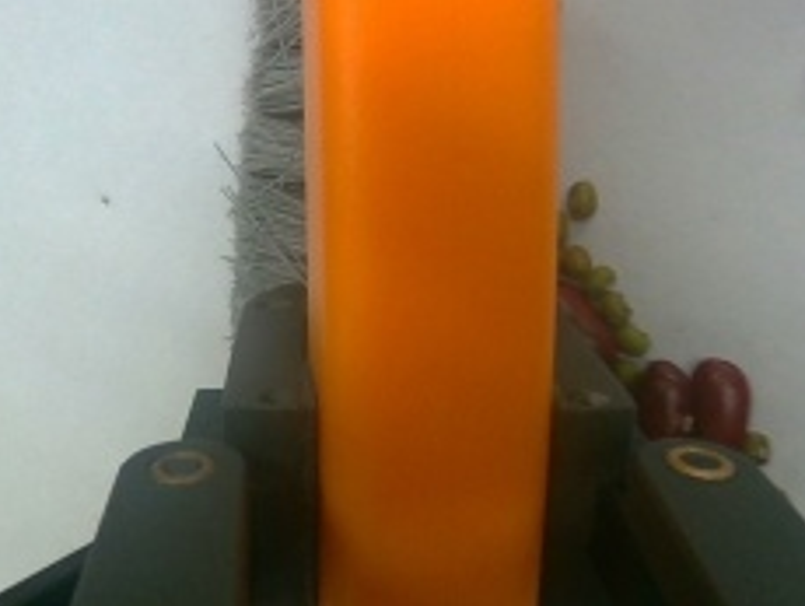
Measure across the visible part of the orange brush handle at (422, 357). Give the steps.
Physical span ~ 2.1 cm
Edge pixels: (313, 357), (551, 357)
Span in pixels = 551 - 313 = 238 px
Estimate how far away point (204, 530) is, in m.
0.062
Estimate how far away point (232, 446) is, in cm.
7.5
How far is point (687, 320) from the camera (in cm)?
10.8
